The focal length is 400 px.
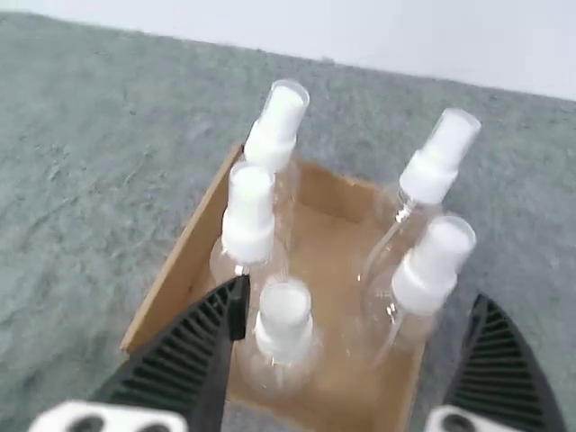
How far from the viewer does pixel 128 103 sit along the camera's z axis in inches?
17.84

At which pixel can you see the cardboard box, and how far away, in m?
(177, 266), 0.291 m

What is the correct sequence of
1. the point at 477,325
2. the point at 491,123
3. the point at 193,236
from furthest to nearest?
1. the point at 491,123
2. the point at 193,236
3. the point at 477,325

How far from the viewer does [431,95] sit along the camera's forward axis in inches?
19.22

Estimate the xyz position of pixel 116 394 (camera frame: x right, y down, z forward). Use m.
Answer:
(-0.037, 0.036, 0.083)

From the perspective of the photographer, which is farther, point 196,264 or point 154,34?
point 154,34

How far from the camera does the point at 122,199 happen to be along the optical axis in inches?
15.27

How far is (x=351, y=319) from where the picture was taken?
0.335 meters

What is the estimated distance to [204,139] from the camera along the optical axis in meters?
0.432

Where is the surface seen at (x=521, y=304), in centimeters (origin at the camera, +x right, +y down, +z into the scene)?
(19.0, 7.4, 34.4)

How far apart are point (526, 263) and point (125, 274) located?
0.350m

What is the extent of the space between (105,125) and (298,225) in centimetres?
23.7

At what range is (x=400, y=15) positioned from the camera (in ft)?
1.478

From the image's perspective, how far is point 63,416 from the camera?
7.5 centimetres

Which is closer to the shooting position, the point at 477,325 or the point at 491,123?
the point at 477,325

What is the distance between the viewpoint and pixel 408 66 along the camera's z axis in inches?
19.75

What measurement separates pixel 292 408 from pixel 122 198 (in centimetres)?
24.5

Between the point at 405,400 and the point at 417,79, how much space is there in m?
0.378
